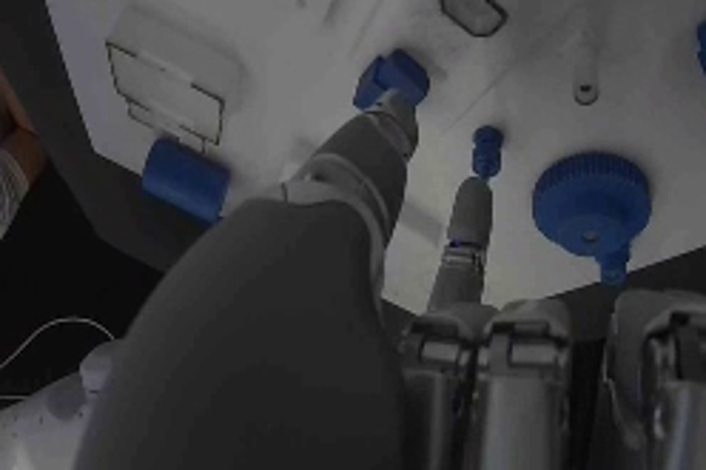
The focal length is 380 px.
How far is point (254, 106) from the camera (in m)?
0.202
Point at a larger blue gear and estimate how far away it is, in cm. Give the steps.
Location: (593, 206)
Endpoints: (572, 253), (611, 155)
Apparent size = √((611 - 572)² + (253 - 155)²) = 105 px
Real size ≈ 4.6 cm
Depth = focal length × real size / apparent size = 380 × 4.6 / 105 = 16.6 cm
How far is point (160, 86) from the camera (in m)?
0.176
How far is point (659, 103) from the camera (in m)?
0.123
